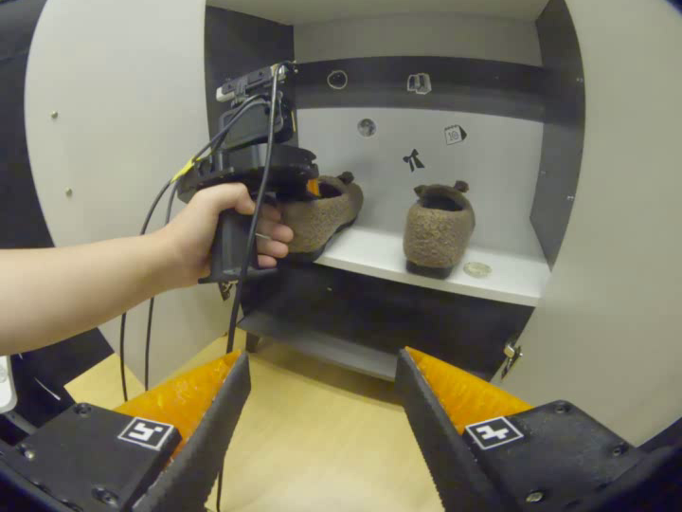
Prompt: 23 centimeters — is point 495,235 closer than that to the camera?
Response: No.

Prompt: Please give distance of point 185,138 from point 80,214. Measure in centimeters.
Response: About 18.9 centimeters.

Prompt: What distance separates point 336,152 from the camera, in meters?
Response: About 0.613 meters.

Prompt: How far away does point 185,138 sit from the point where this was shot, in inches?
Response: About 13.9 inches.

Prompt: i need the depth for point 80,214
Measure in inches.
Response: About 9.6 inches.

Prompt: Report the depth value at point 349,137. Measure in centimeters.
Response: About 58.4 centimeters.

